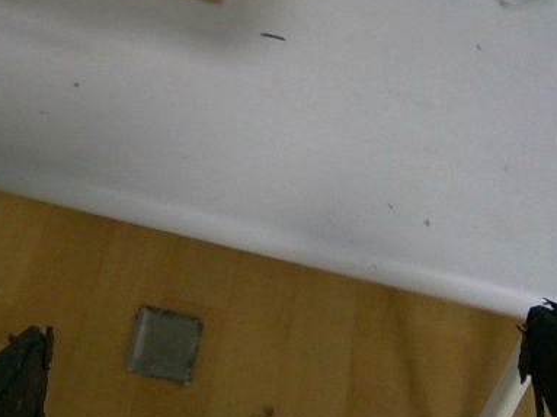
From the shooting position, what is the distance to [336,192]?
1.097ft

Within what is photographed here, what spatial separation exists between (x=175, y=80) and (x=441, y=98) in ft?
0.575

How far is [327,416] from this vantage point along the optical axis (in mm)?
1101

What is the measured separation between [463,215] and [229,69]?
164mm

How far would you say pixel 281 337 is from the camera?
1150 mm

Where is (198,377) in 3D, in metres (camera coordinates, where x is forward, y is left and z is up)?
(1.069, 0.149, -0.313)

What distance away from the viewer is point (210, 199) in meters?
0.309

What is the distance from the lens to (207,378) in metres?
1.072

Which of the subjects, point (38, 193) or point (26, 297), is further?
point (26, 297)

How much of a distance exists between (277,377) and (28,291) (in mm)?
499

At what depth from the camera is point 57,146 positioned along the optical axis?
296 millimetres

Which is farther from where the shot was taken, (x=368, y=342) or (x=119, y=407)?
(x=368, y=342)

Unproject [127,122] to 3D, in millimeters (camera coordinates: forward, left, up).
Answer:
(315, 84, 48)

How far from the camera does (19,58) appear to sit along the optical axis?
12.31 inches

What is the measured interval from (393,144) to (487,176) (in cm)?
6.3

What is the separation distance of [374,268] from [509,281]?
8.0cm

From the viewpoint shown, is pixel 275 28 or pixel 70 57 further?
pixel 275 28

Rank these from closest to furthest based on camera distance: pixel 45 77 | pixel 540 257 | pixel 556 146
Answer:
pixel 45 77
pixel 540 257
pixel 556 146

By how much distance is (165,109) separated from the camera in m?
0.326

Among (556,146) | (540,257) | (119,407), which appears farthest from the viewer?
(119,407)

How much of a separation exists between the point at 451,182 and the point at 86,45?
233mm

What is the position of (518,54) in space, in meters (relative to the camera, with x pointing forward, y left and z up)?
(0.432, -0.170, 0.111)

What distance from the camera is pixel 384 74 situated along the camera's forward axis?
0.387 metres
